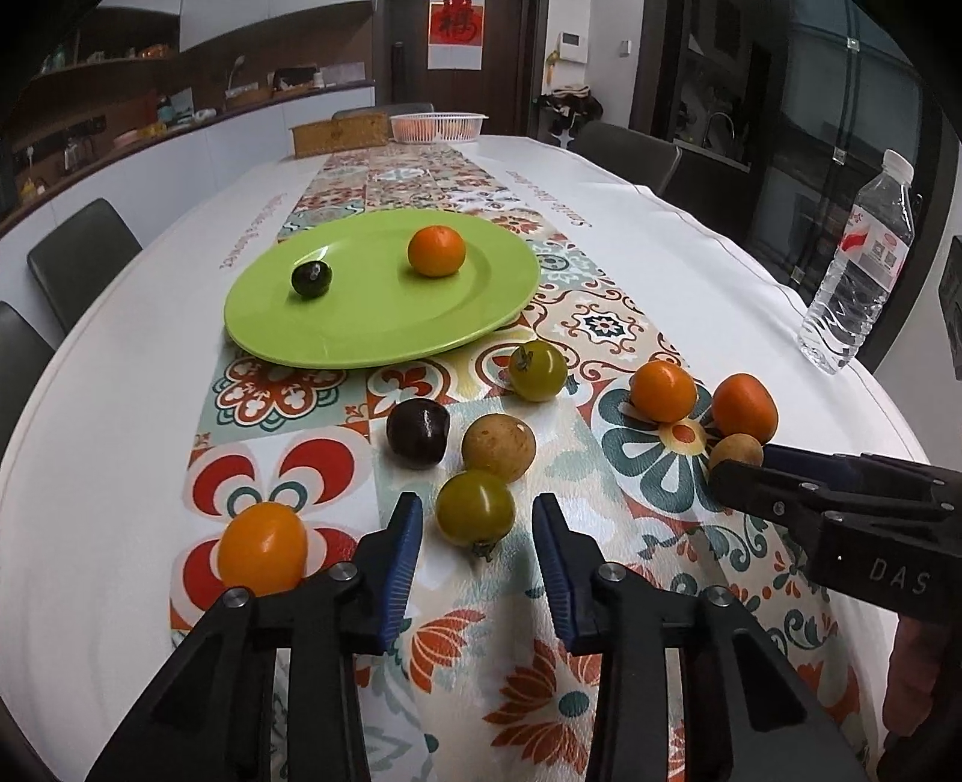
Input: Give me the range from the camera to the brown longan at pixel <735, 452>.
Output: Around 0.134 m
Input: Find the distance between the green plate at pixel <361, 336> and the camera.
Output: Around 0.194 m
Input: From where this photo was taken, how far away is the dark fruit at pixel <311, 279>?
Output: Around 0.214 m
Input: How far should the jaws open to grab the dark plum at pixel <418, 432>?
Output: Around 0.025 m
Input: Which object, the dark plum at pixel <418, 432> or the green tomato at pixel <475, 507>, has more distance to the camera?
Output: The dark plum
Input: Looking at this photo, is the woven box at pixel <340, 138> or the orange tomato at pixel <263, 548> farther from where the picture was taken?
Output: The woven box
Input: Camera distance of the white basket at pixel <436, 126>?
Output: Around 0.711 m
